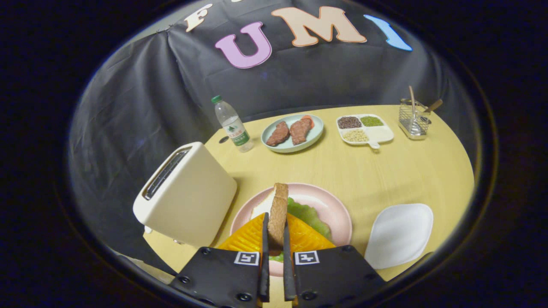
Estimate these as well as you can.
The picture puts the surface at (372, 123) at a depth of 0.352 m.
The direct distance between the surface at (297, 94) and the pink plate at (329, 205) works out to 0.609 m.
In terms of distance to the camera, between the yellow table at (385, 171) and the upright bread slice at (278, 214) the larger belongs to the yellow table.
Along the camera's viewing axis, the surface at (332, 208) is 0.220 m out.
